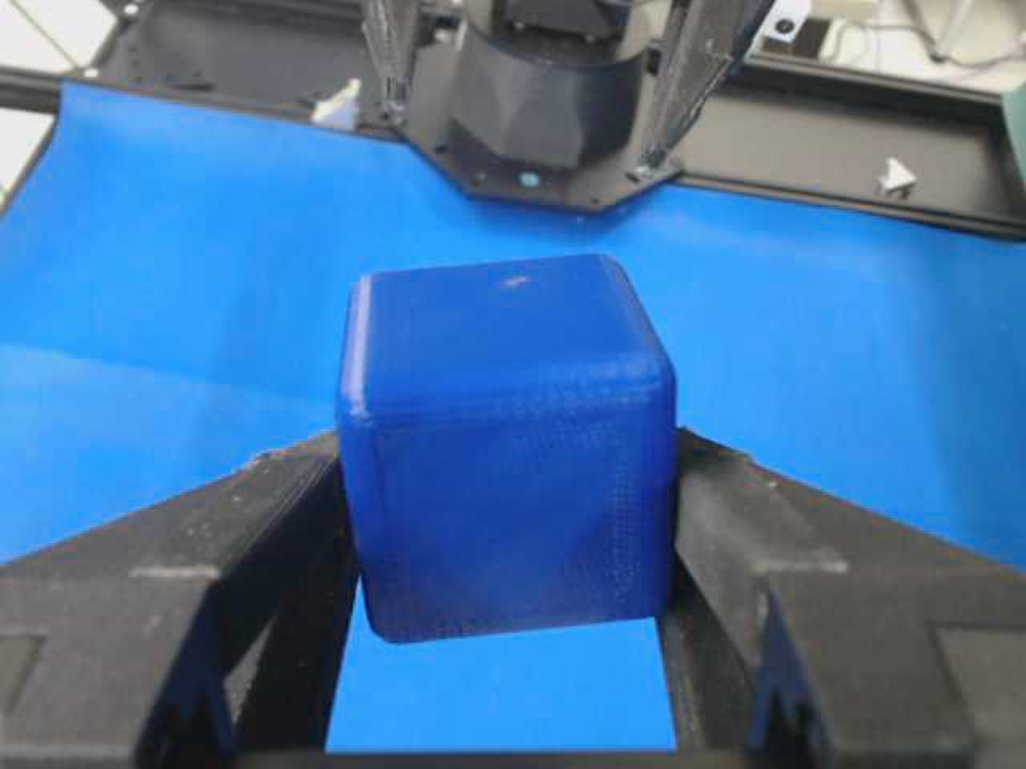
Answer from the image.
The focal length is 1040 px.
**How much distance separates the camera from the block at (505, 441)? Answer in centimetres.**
11.4

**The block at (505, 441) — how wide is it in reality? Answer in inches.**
1.5

